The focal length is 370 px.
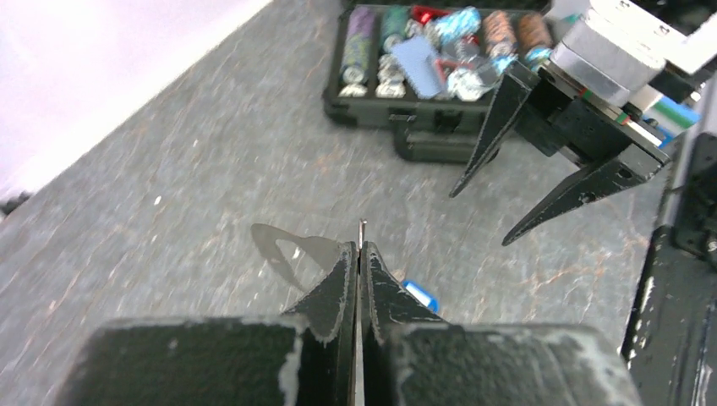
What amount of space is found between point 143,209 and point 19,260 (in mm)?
147

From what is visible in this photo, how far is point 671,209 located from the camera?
0.45 meters

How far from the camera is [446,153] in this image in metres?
0.47

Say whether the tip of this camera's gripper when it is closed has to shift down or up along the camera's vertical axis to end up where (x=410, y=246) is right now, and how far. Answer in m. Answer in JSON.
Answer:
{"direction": "down", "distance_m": 0.031}

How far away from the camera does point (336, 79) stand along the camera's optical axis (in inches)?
19.40

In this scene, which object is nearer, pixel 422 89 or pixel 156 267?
pixel 156 267

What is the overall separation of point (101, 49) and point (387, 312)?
60.3cm

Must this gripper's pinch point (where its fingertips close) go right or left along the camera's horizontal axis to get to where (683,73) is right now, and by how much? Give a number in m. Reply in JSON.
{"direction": "right", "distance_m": 0.134}

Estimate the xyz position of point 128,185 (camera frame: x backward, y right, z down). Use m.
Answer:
(-0.483, -0.313, -0.025)

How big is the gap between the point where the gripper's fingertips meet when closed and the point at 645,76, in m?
0.14

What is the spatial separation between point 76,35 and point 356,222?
434 millimetres

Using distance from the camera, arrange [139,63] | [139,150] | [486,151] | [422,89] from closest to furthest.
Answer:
[486,151], [422,89], [139,150], [139,63]

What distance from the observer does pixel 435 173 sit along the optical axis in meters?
0.48

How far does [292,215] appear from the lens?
0.46 m

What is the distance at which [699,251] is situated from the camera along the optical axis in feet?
1.36

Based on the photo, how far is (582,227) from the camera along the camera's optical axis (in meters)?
0.44

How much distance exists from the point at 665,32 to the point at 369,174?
1.161 feet

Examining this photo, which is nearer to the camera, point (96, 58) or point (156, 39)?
point (96, 58)

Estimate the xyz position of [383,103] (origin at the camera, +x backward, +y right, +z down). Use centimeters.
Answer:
(-46.5, 2.4, -12.8)

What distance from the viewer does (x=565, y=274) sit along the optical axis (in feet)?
1.35

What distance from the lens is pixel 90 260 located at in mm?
431

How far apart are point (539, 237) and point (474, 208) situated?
8.2 cm

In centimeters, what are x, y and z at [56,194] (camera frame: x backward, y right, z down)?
(-47.9, -40.7, -1.3)

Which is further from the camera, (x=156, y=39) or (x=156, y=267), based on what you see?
(x=156, y=39)

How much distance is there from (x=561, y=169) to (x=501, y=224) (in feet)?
0.40

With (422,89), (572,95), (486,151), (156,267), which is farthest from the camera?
(422,89)

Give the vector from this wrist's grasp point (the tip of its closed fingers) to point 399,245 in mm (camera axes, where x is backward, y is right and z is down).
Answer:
(-284, 44, 30)
